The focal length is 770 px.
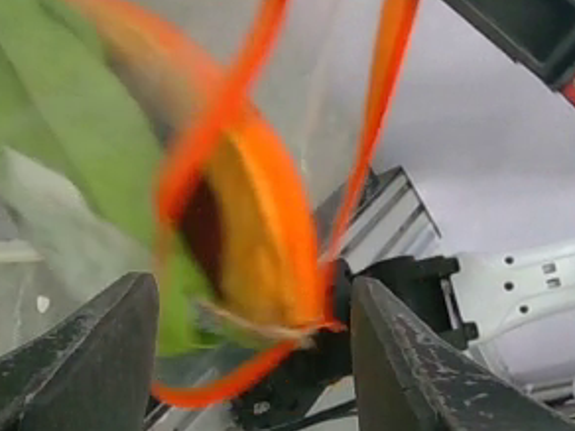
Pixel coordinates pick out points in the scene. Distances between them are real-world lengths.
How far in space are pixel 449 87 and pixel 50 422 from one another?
2.448 ft

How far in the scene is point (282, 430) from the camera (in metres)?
0.567

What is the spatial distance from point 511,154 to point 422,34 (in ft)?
0.501

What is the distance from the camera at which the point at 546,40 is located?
24.1cm

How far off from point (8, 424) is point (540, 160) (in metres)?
0.760

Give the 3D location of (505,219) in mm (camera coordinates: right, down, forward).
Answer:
(233, 4, 829)

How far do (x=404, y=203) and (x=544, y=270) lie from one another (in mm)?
319

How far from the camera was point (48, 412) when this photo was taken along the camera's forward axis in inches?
3.35

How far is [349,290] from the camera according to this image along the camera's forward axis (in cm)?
66.0

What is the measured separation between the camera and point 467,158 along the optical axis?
815 millimetres

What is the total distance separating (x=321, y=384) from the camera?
1.896ft

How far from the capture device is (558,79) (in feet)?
0.766

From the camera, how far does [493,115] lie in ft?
2.561

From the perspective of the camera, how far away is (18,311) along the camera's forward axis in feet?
1.488

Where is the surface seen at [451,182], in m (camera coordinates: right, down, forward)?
(0.178, -0.037, 0.837)

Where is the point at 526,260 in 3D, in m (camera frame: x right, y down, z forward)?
(0.164, 0.031, 0.530)
